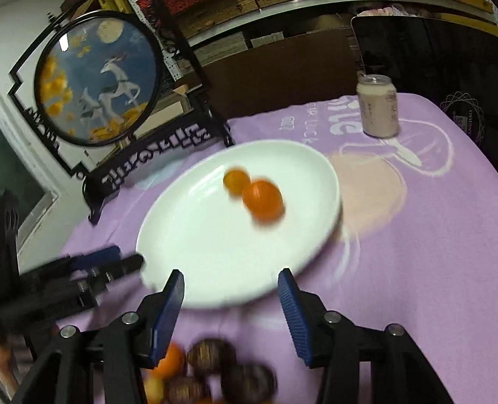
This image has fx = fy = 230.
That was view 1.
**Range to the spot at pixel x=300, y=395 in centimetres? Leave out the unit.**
11.6

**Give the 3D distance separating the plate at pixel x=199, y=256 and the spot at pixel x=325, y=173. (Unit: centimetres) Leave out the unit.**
17.3

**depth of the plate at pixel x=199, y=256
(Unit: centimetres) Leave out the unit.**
25.2

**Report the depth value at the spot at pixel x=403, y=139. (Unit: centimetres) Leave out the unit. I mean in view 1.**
27.8

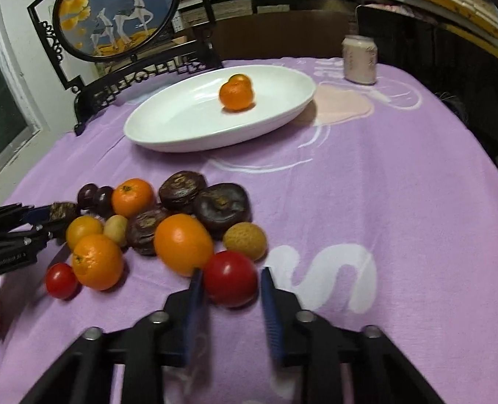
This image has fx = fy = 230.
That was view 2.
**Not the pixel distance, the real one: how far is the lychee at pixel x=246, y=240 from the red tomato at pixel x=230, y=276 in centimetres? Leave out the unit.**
2.7

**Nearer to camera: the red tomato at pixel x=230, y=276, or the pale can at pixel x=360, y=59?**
red tomato

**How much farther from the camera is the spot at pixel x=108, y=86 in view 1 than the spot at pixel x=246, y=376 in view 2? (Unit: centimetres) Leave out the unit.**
25.7

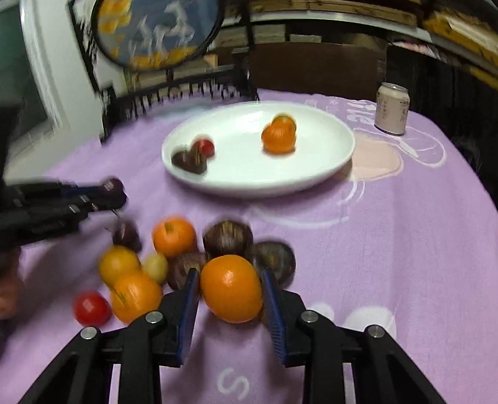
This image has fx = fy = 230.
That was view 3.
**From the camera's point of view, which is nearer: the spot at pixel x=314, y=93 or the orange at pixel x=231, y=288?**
orange at pixel x=231, y=288

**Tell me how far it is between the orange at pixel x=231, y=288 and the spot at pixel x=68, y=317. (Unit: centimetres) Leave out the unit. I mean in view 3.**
16.8

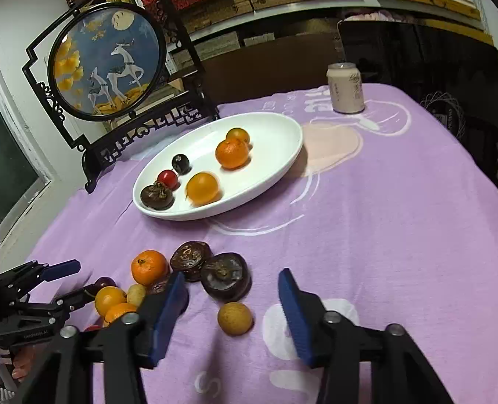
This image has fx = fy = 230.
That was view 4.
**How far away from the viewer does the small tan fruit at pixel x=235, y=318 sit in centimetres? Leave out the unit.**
13.9

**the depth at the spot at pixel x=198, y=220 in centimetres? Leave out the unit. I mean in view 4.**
25.9

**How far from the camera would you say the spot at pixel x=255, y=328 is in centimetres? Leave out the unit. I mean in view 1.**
17.1

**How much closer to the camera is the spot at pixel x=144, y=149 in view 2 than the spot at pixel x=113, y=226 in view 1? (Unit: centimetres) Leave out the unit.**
13.1

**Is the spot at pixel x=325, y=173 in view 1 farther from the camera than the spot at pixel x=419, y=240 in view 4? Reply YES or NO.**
YES.

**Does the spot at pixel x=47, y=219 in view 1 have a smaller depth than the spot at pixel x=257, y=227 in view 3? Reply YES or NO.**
NO.

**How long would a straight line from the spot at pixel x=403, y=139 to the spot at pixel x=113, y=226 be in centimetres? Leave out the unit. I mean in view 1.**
54.3

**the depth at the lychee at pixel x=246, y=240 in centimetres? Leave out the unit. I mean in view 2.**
12.7

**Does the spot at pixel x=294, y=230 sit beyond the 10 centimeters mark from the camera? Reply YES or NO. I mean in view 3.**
YES.

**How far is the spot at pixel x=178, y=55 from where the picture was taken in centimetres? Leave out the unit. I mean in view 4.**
104.0

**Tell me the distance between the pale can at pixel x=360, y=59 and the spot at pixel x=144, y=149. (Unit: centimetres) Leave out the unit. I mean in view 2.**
37.5

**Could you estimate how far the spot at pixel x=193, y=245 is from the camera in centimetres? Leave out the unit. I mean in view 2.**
12.0

